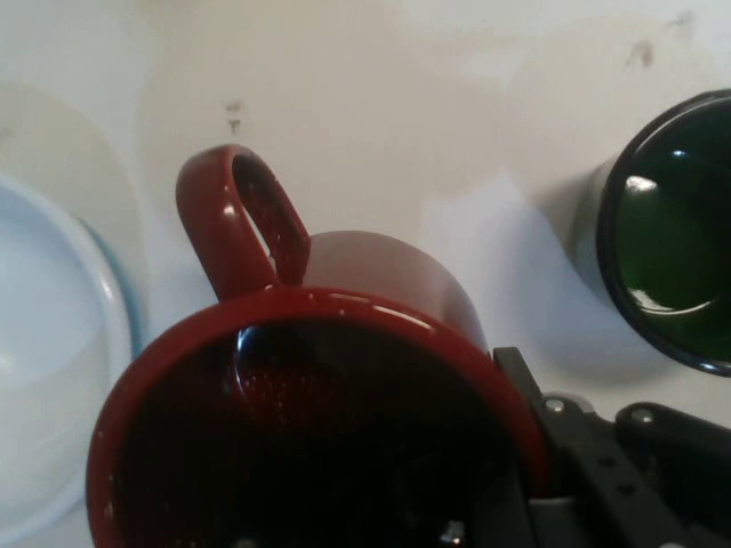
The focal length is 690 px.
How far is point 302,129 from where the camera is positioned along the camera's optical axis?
0.29 meters

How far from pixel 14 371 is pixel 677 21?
1.032 ft

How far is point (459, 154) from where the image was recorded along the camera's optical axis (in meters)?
0.29

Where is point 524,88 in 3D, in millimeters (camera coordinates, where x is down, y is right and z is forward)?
(-76, 65, 287)

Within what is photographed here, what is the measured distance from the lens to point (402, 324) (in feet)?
0.41

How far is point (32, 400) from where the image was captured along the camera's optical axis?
11.88 inches

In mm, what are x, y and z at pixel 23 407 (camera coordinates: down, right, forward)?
(58, -149, 302)

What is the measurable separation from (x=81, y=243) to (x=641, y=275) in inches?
8.96

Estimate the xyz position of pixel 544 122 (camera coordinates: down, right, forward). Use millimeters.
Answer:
(-62, 73, 287)

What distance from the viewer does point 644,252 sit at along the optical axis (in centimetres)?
28.2

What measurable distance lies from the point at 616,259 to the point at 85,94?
230 mm

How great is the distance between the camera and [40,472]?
0.30 metres

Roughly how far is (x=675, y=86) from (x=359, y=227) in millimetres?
141

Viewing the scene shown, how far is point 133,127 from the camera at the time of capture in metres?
0.30

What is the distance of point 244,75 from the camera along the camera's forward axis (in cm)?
29.6

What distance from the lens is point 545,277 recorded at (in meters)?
0.29

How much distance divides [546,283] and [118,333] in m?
0.18

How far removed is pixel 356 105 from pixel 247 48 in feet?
0.17
